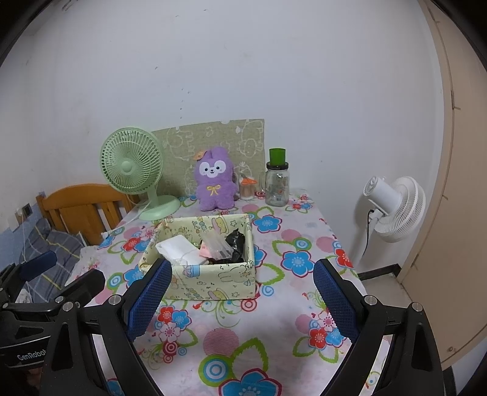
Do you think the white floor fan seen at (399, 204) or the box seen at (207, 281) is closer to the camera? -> box
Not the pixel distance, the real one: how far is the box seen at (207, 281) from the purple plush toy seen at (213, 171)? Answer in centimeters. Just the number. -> 40.5
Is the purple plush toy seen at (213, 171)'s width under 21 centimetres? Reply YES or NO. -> YES
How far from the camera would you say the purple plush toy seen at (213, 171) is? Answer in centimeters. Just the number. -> 60.5
